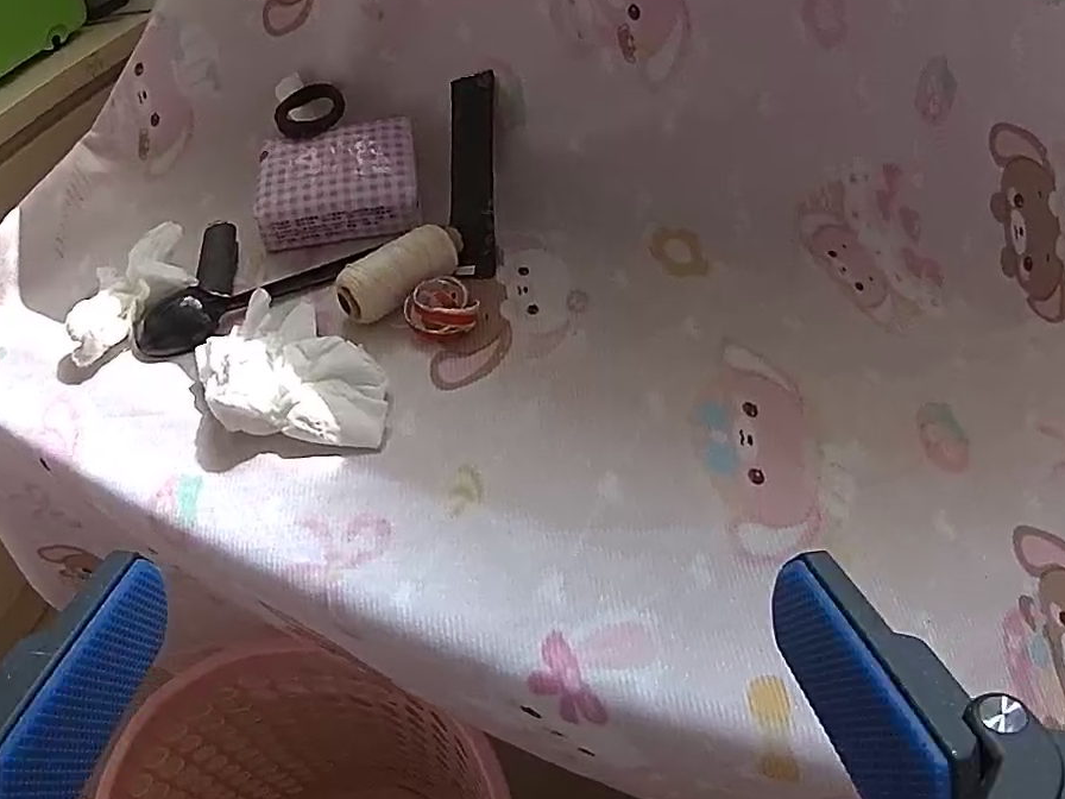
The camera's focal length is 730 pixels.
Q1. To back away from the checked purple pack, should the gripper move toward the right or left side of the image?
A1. Right.

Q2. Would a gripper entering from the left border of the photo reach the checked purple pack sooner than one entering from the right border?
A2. Yes.

